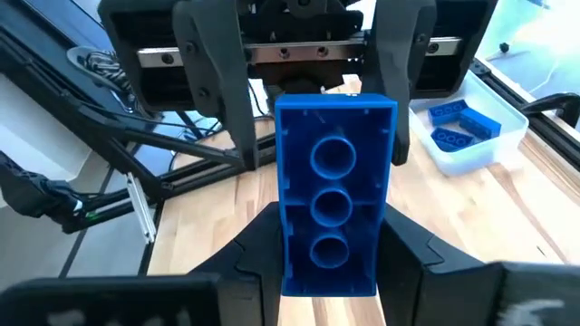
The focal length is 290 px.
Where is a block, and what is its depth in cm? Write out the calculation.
Location: (480, 125)
Opposite edges: (474, 134), (484, 115)
Apparent size = sqrt((484 - 474)^2 + (134 - 115)^2) = 21 px
Actual size: about 3.5 cm
Distance = focal length * actual size / apparent size = 290 * 3.5 / 21 = 48.3 cm
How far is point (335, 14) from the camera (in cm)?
14.2
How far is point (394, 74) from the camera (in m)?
0.12
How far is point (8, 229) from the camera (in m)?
2.68
